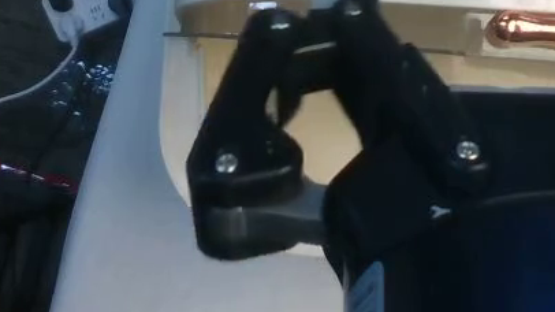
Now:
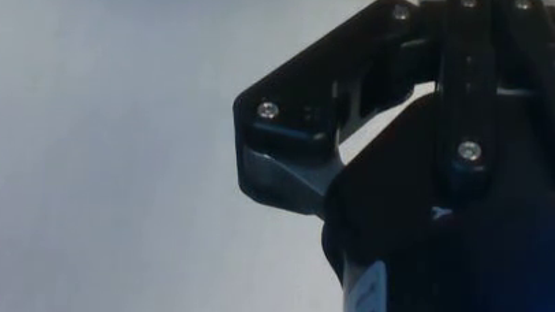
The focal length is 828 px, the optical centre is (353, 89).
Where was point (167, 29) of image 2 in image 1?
[229, 310]
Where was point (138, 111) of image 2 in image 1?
out of view
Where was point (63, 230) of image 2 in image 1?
out of view
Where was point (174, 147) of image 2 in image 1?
out of view
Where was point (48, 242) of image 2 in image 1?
out of view
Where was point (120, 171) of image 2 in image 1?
out of view
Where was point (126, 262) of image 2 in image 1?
out of view
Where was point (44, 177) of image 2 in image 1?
out of view
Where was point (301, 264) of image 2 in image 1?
out of view
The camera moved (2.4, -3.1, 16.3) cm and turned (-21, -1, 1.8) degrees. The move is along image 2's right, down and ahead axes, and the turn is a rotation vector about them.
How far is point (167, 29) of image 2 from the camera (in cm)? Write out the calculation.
Match in image 1: (229, 310)
Lens distortion: small
Without the rotation = (229, 310) rotated by (21, 1, -1.8) degrees = (249, 4)
Parallax in x = 249 - 167 = 82 px
Pixels from centre = 249 - 353 = -104 px
Depth = (focal length · move right - pixels from centre · move ahead) / parallax = (828 · 2.4 - (-104) · 16.3) / 82 = (1987.2 - (-1695.2)) / 82 = 3682.4 / 82 = 44.9 cm
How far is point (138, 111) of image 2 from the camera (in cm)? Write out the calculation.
Match in image 1: out of view, so can't triangulate
Depth ≈ 45.8 cm
